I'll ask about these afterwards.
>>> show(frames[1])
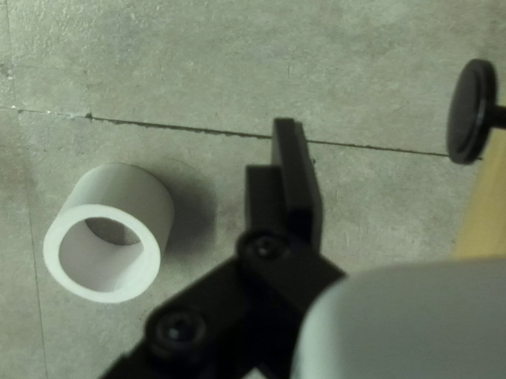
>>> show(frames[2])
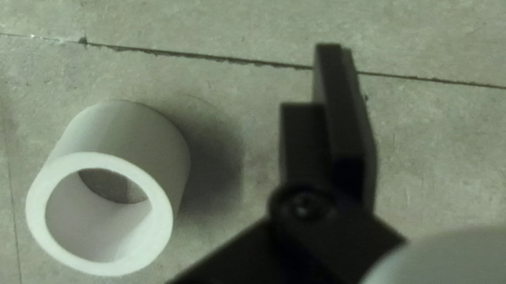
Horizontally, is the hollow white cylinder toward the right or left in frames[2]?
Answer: left
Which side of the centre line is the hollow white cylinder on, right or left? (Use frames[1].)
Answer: left
